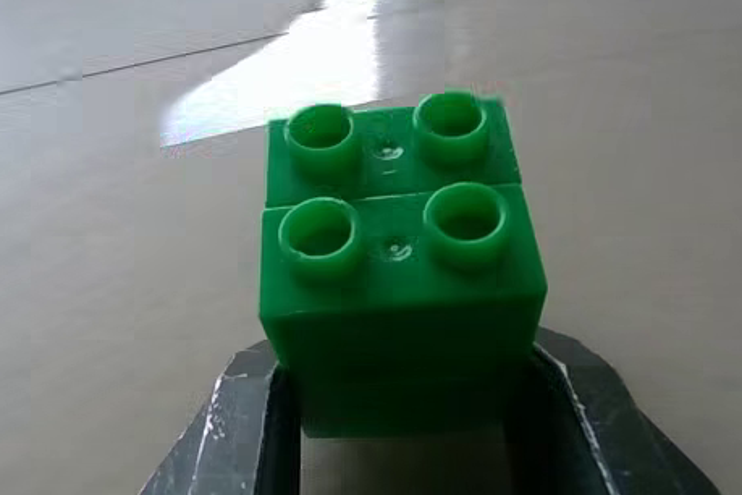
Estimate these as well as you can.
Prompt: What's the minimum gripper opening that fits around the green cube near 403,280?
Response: 1.3 inches

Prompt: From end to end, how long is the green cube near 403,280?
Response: 1.9 inches

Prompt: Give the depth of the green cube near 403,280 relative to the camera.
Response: 3.0 inches

